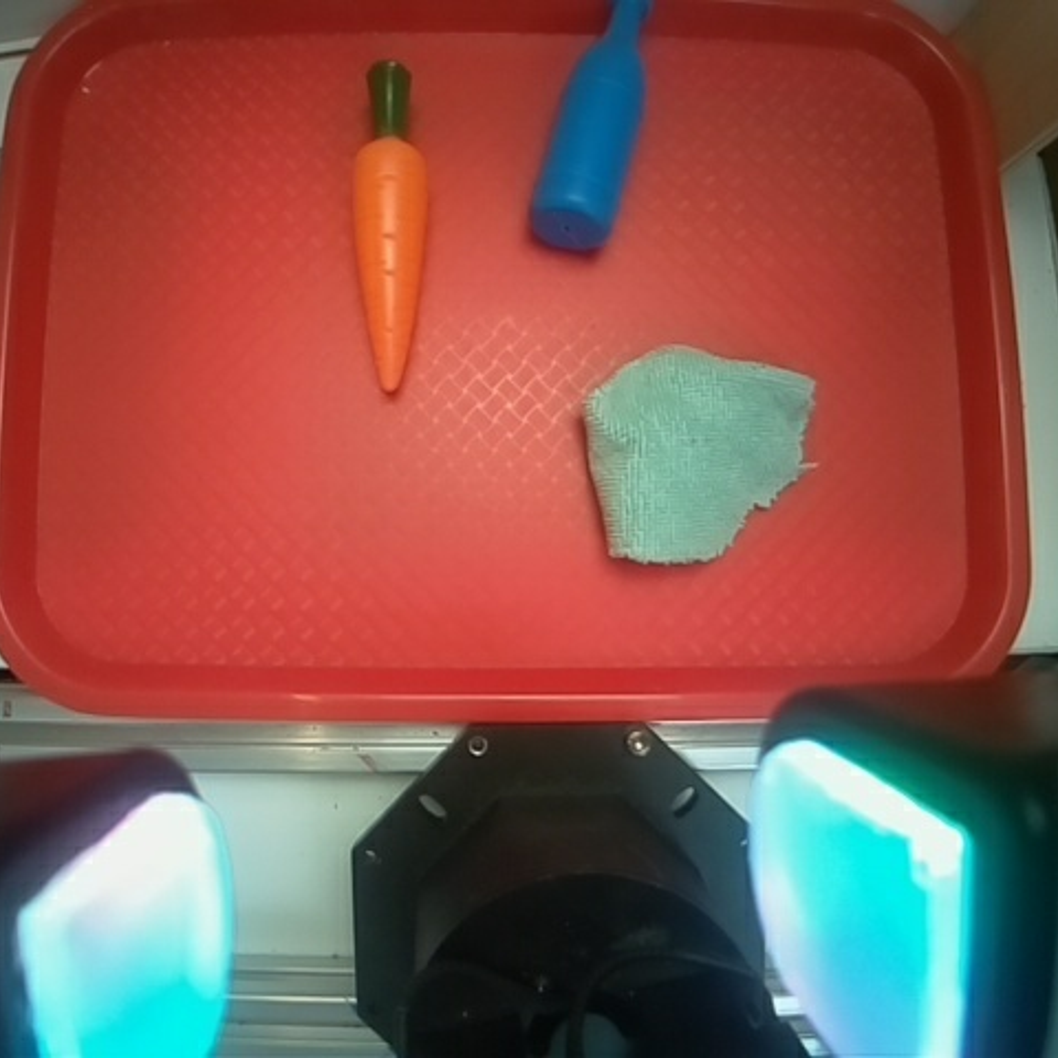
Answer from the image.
| carrot (x, y) | x=389, y=230 |
| crumpled light blue cloth (x, y) | x=691, y=450 |
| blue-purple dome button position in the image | blue-purple dome button not visible |
| pixel of the blue toy bottle | x=589, y=139 |
| red tray (x, y) | x=270, y=598 |
